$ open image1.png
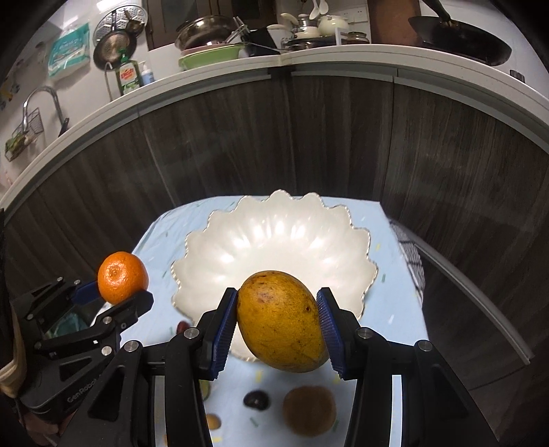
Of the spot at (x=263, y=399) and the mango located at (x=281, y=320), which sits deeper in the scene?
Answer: the spot at (x=263, y=399)
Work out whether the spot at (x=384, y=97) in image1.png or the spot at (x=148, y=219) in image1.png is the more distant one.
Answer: the spot at (x=148, y=219) in image1.png
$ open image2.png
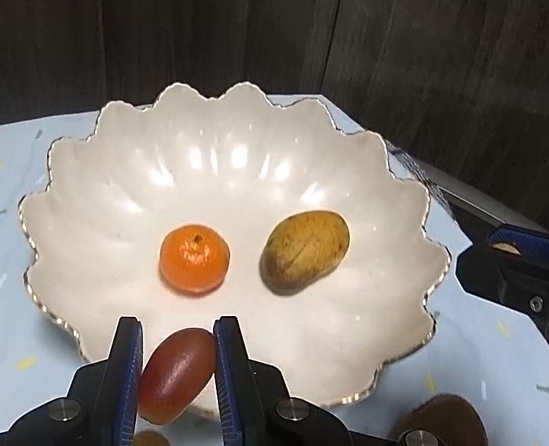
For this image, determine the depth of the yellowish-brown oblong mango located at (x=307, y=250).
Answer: 292 mm
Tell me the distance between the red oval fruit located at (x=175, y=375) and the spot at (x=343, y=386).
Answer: 135 mm
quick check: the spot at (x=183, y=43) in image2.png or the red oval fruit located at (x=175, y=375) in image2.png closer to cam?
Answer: the red oval fruit located at (x=175, y=375) in image2.png
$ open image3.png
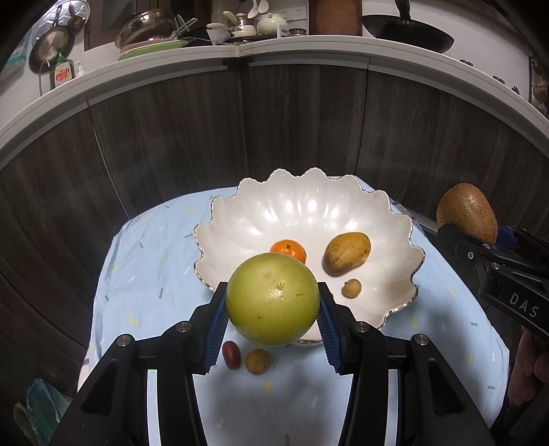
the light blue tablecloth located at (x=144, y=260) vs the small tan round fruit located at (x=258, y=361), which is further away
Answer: the light blue tablecloth
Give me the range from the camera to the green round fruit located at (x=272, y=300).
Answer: 83 mm
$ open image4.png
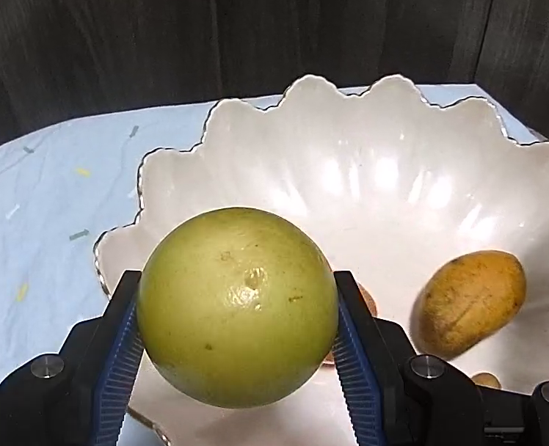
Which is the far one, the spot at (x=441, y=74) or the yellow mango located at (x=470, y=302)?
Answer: the spot at (x=441, y=74)
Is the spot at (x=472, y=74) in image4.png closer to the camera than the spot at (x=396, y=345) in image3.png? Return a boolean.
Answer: false
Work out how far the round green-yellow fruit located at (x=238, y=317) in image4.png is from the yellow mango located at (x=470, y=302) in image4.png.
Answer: 173 mm
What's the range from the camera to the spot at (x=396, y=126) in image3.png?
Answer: 354 mm
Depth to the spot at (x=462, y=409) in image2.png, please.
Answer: 220 mm
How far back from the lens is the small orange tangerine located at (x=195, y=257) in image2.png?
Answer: 267 mm
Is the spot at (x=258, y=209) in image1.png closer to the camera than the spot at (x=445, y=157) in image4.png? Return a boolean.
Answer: false
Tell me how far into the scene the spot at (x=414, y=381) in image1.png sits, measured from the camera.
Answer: 48 mm
